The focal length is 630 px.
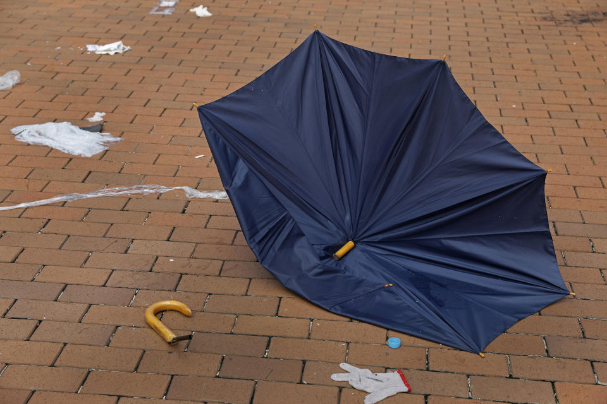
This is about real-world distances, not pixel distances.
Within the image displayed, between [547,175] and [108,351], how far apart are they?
3.18m

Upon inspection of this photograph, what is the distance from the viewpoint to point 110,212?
13.2ft

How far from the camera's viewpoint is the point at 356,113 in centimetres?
345

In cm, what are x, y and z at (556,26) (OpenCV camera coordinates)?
(275, -191, 684)

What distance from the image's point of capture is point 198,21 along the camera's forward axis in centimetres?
690

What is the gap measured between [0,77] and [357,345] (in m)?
4.34

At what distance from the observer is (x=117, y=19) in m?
6.92

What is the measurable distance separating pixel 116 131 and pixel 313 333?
263cm

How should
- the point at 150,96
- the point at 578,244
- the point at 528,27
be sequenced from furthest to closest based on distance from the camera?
the point at 528,27 > the point at 150,96 > the point at 578,244

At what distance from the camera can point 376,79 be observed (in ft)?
11.1

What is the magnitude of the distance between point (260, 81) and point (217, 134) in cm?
40

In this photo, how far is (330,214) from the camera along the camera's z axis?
3330 millimetres

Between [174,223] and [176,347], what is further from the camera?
[174,223]

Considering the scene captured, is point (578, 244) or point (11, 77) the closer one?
point (578, 244)

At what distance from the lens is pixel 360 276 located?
3.24m

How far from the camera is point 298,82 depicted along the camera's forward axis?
3455 millimetres

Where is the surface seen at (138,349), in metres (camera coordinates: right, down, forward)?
(-0.80, 0.71, 3.04)

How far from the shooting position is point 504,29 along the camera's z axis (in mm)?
6750

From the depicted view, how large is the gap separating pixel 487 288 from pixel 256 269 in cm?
125

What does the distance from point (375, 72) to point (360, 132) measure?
0.33m

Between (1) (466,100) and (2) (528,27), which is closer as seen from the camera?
(1) (466,100)

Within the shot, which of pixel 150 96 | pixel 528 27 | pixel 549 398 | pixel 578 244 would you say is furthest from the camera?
pixel 528 27

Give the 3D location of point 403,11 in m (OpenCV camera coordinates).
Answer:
(1.15, -2.18, 7.19)
